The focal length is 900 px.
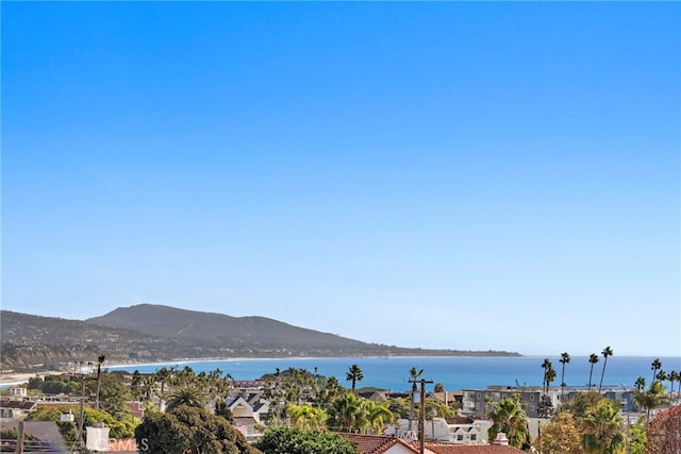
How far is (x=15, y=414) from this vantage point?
7806 centimetres

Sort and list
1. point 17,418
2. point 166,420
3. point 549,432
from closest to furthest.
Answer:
1. point 166,420
2. point 549,432
3. point 17,418

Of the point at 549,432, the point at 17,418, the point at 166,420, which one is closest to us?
the point at 166,420

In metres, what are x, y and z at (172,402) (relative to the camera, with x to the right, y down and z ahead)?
(-7.46, 7.82, 40.22)

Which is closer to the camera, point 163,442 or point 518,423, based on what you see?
point 163,442

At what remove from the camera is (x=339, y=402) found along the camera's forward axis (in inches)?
2356

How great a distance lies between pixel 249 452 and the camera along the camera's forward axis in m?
37.8

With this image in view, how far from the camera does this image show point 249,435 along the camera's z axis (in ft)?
214

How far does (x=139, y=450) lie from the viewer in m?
37.6

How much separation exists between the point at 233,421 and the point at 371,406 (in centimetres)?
2088

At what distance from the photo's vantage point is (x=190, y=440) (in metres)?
36.7

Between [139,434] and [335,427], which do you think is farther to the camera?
[335,427]

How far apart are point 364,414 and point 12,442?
24.4m

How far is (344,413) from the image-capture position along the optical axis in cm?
5984

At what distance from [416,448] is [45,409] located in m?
43.5

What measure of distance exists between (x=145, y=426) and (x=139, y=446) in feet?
4.03

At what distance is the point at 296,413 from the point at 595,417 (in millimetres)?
21019

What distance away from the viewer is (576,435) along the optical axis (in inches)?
2210

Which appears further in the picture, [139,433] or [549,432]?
[549,432]

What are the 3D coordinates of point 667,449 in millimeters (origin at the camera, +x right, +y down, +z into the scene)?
(14236, 9676, 39312)

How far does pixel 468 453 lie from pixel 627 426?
3773cm

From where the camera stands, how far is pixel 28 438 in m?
41.9

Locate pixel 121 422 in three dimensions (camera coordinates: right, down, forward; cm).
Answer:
(-1817, 1627, 7506)
